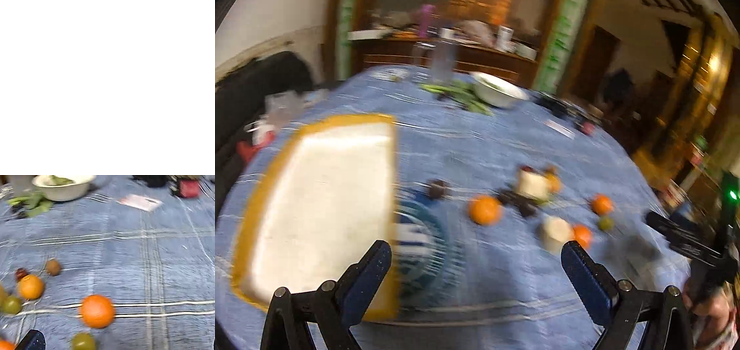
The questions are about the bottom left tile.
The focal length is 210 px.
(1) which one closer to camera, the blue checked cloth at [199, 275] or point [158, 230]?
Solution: The blue checked cloth at [199, 275]
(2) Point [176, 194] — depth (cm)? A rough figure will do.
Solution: About 42 cm
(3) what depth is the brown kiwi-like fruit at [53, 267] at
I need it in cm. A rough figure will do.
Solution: About 27 cm
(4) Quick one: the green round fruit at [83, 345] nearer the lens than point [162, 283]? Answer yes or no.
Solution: Yes
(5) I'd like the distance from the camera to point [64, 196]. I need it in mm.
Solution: About 461 mm
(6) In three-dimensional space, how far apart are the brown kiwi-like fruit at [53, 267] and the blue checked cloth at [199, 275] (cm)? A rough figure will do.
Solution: About 19 cm
